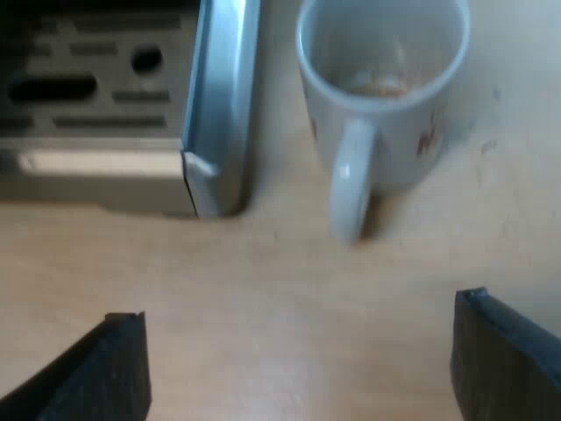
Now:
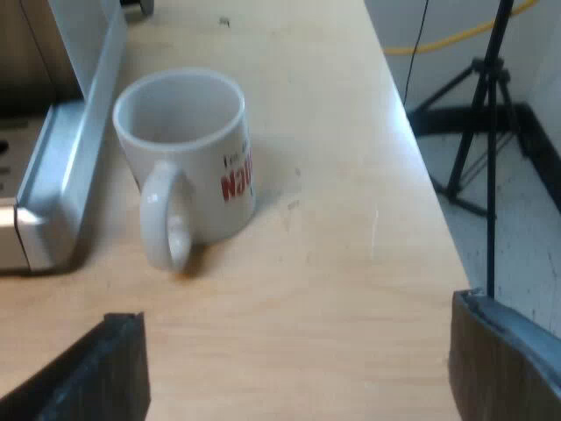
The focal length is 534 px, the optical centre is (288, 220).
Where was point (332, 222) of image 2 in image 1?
[536, 178]
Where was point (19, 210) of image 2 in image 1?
[187, 156]
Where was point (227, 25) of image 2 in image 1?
out of view
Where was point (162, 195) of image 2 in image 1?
[358, 172]
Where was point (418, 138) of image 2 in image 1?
out of view
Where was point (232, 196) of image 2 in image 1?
[426, 149]
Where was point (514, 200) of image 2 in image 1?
out of view
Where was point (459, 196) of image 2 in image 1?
out of view
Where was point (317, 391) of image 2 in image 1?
hidden
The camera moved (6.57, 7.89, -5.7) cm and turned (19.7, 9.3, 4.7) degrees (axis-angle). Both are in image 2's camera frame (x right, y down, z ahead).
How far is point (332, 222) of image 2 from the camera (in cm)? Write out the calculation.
Same point in image 1: (536, 178)
Lens distortion: small
With the camera's turn undone = (536, 178) rotated by (-19.7, -9.3, -4.7) degrees = (445, 346)
Parallax in y = 346 - 222 = 124 px
Pixels from centre = 346 - 220 = 126 px
Depth = (focal length × move down - pixels from centre × move ahead) / parallax = (534 × 7.89 - 126 × (-5.7)) / 124 = (4213.26 - (-718.2)) / 124 = 4931.46 / 124 = 39.8 cm
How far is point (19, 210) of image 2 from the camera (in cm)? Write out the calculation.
Same point in image 1: (187, 156)
Lens distortion: small
With the camera's turn undone = (187, 156) rotated by (-19.7, -9.3, -4.7) degrees = (92, 357)
Parallax in y = 357 - 210 = 147 px
Pixels from centre = 357 - 220 = 137 px
Depth = (focal length × move down - pixels from centre × move ahead) / parallax = (534 × 7.89 - 137 × (-5.7)) / 147 = (4213.26 - (-780.9)) / 147 = 4994.16 / 147 = 34.0 cm
